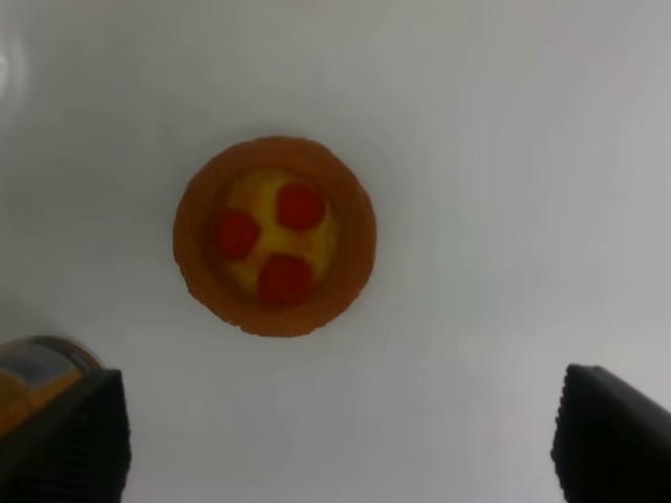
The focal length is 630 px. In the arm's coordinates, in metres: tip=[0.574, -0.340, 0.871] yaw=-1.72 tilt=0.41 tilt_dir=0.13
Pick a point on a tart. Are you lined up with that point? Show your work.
Tart: at (275, 236)
Where the gripper would land: (383, 330)
Error right in the image ≈ -0.037 m
Error up in the image ≈ 0.037 m
Image right, in the arm's axes = (cos(yaw), sin(yaw)) = (cos(-1.72), sin(-1.72)) = (-0.149, -0.989)
Image up, in the arm's axes = (-sin(yaw), cos(yaw)) = (0.989, -0.149)
Move = error right × image right + error up × image up = -0.037 × (-0.149, -0.989) + 0.037 × (0.989, -0.149) = (0.042, 0.031) m
New position = tip + move = (0.574, -0.340) + (0.042, 0.031) = (0.616, -0.309) m
Length of the move = √(0.042² + 0.031²) = 0.052 m
Lined up (within 0.02 m)? 0.052 ≥ 0.02, so no
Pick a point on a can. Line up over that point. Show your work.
Can: at (31, 380)
Where the gripper would land: (383, 330)
Error right in the image ≈ -0.119 m
Error up in the image ≈ -0.013 m
Image right, in the arm's axes = (cos(yaw), sin(yaw)) = (cos(-1.72), sin(-1.72)) = (-0.149, -0.989)
Image up, in the arm's axes = (-sin(yaw), cos(yaw)) = (0.989, -0.149)
Move = error right × image right + error up × image up = -0.119 × (-0.149, -0.989) + (-0.013) × (0.989, -0.149) = (0.005, 0.120) m
New position = tip + move = (0.574, -0.340) + (0.005, 0.120) = (0.579, -0.220) m
Length of the move = √(0.005² + 0.120²) = 0.120 m
Lined up before moving (within 0.02 m)? 0.120 ≥ 0.02, so no
